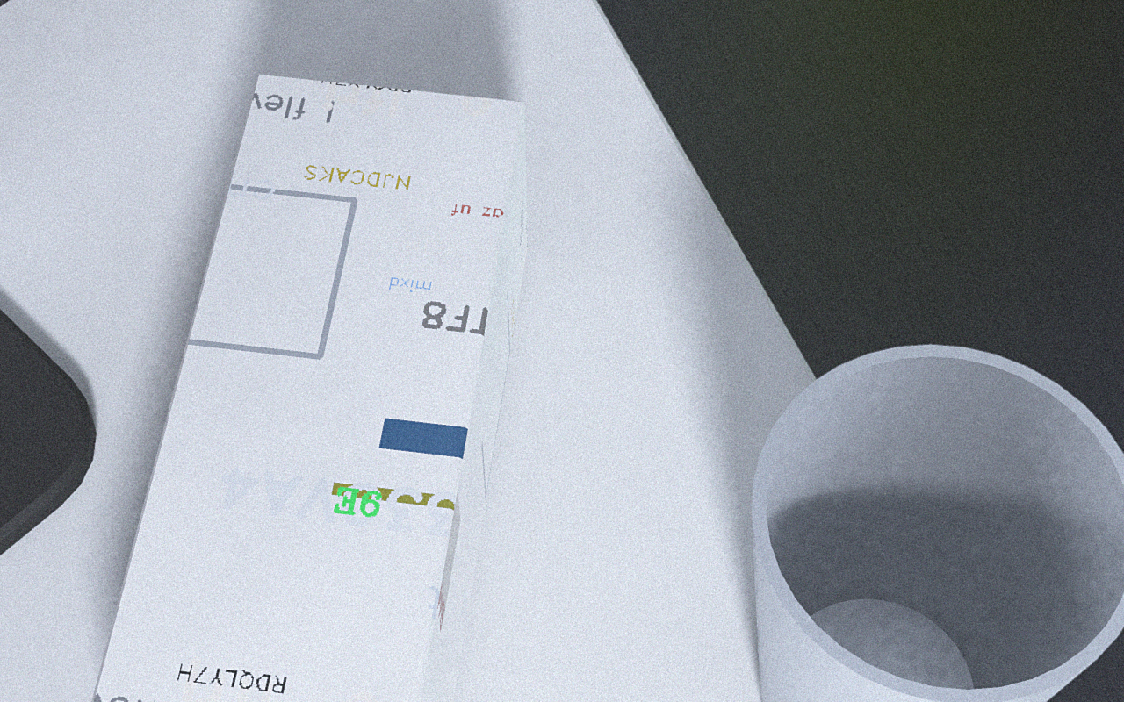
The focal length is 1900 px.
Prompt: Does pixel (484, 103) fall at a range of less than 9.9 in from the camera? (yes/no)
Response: No

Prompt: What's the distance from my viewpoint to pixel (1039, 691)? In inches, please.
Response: 14.6

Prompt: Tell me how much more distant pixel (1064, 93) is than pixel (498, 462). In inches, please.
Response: 33.9

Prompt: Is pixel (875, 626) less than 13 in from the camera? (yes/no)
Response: No

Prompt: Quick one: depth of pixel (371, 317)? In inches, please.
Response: 18.1

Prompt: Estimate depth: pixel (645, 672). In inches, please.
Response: 19.2

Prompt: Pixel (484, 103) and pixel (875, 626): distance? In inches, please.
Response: 6.7

